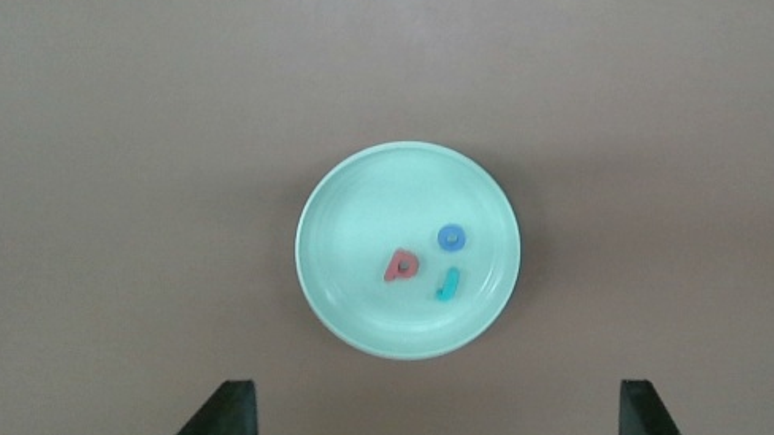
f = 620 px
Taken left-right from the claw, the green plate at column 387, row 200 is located 73 millimetres to the left.
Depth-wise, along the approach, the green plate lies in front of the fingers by 394 millimetres.
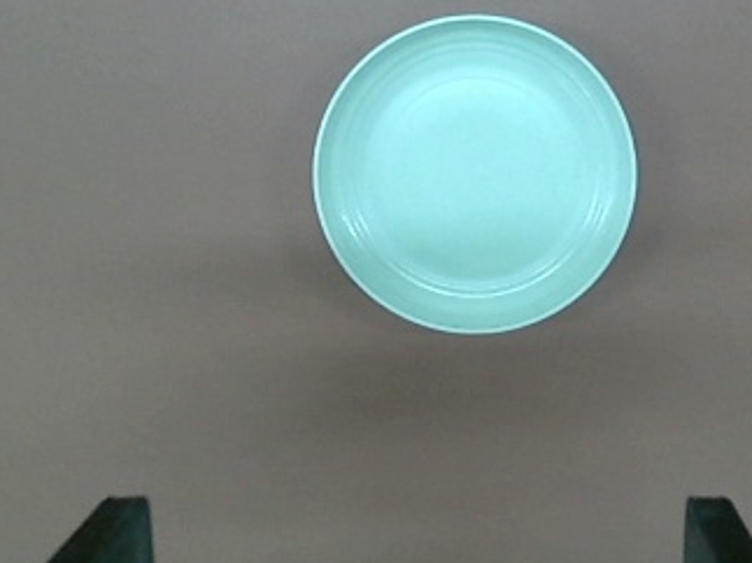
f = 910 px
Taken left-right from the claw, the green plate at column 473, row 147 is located 7 millimetres to the right.
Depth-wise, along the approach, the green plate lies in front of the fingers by 413 millimetres.
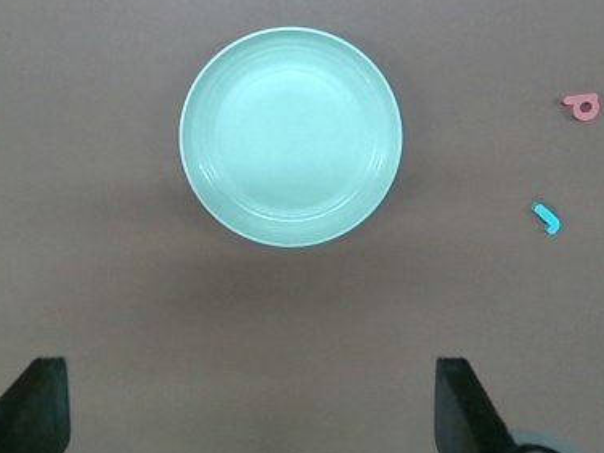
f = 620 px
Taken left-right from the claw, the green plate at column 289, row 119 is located 7 millimetres to the right.
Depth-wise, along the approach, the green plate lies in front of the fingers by 413 millimetres.
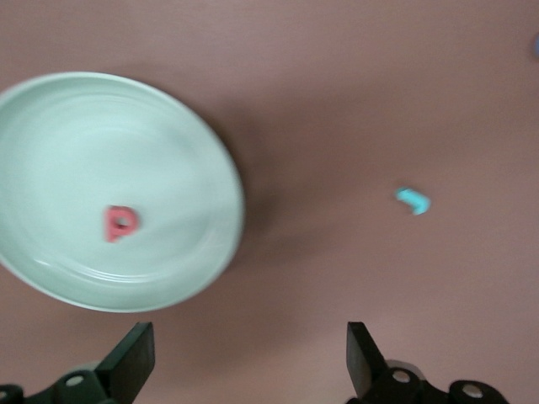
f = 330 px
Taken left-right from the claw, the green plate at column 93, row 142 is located 127 millimetres to the left.
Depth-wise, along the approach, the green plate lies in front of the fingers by 93 millimetres.
